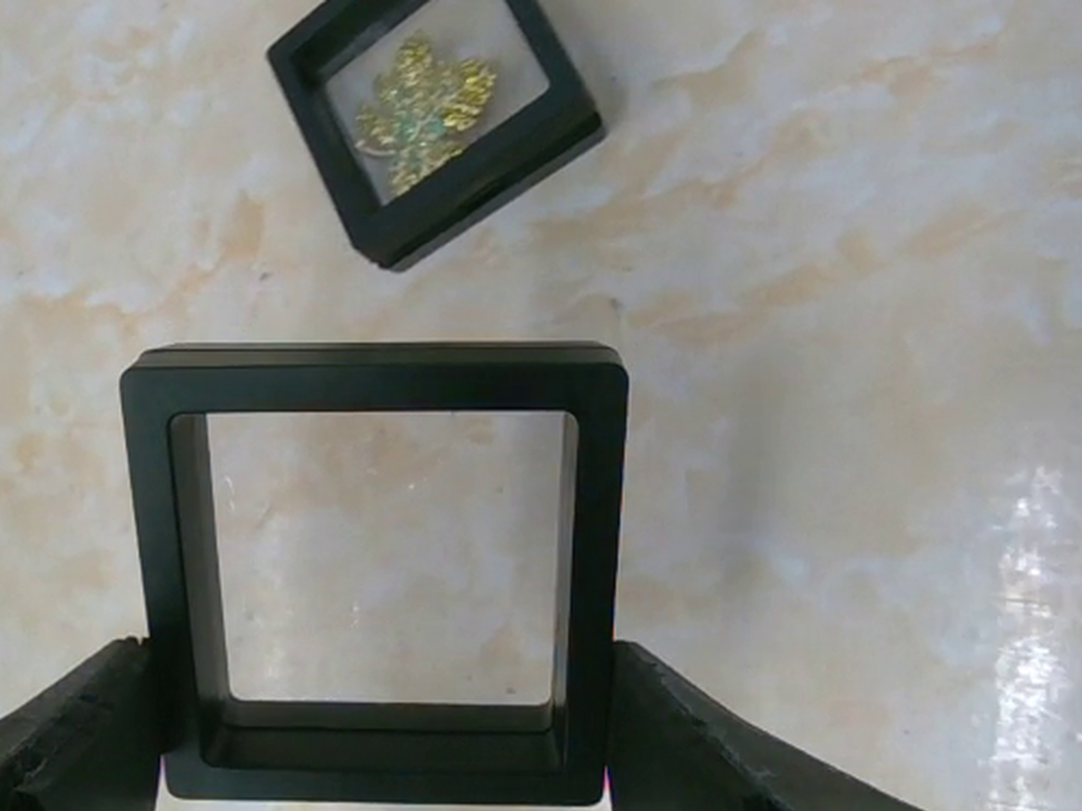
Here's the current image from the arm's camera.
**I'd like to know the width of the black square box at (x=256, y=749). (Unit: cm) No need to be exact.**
7

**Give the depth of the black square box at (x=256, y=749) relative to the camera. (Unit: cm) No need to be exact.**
15

